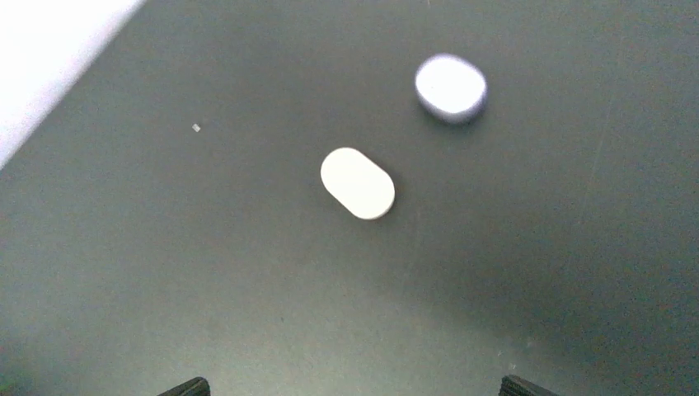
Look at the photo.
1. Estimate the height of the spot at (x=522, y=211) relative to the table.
0.0 centimeters
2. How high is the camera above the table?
25.9 centimeters
